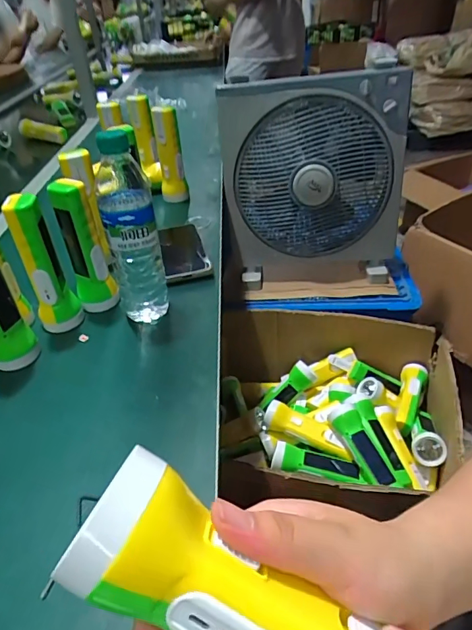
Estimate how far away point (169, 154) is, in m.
0.790
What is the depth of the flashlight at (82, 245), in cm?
54.9
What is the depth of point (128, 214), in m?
0.489
